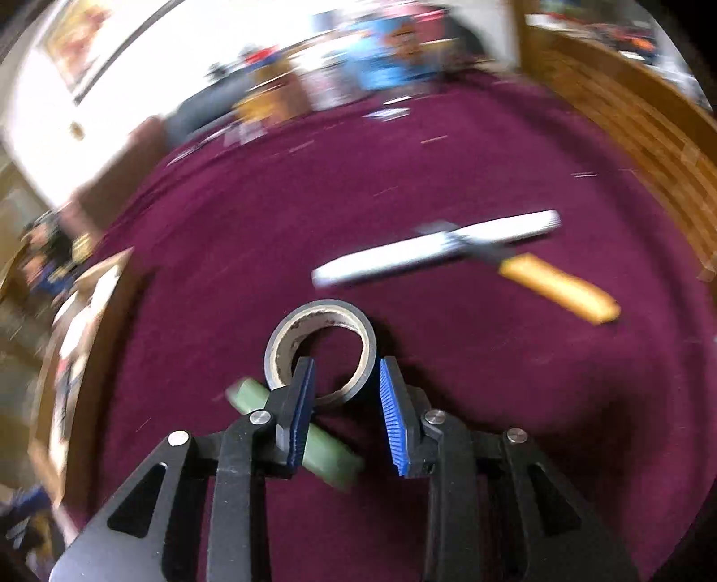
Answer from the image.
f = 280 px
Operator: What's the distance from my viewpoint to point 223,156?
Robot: 15.0 inches
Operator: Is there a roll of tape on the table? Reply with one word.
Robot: Yes
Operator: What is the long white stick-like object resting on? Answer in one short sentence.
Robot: It is resting on the dark purple tablecloth.
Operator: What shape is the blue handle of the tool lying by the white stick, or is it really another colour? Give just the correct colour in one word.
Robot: Yellow
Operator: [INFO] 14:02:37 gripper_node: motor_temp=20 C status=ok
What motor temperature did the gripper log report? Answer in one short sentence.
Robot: The log reported a motor temperature of 20 C.
